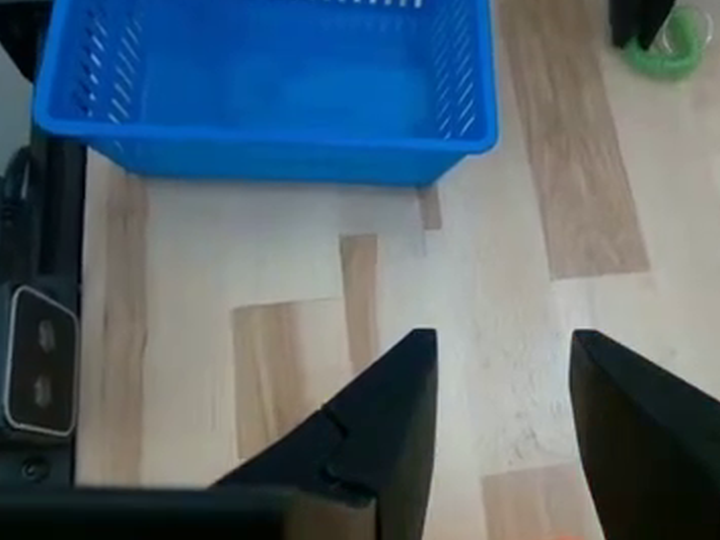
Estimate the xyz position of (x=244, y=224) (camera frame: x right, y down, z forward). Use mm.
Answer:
(-46, -19, 276)

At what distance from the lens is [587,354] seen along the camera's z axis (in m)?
0.092

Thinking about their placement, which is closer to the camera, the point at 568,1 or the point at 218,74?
the point at 218,74

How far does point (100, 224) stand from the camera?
10.77 inches

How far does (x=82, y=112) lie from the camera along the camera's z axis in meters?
0.244

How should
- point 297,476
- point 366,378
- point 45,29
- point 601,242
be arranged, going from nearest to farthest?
1. point 297,476
2. point 366,378
3. point 601,242
4. point 45,29

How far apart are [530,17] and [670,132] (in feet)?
0.294

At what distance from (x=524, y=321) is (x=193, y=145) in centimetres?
14.4

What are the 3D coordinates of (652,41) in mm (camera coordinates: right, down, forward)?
(145, -113, 307)

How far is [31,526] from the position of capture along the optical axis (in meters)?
0.038

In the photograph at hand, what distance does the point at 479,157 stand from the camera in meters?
0.290

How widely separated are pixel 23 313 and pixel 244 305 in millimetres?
77

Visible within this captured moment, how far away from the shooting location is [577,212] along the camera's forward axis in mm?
284

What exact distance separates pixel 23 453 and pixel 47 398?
0.107ft

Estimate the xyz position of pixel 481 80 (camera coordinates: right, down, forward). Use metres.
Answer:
(0.045, -0.070, 0.236)

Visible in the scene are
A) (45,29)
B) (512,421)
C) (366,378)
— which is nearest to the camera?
(366,378)

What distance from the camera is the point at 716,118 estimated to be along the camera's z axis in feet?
0.994

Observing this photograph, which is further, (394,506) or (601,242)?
(601,242)

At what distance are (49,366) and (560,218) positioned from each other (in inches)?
7.98

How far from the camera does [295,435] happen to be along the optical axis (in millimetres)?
72

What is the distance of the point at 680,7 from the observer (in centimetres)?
32.1

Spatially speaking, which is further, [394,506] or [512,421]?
[512,421]

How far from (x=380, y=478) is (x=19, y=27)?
308mm
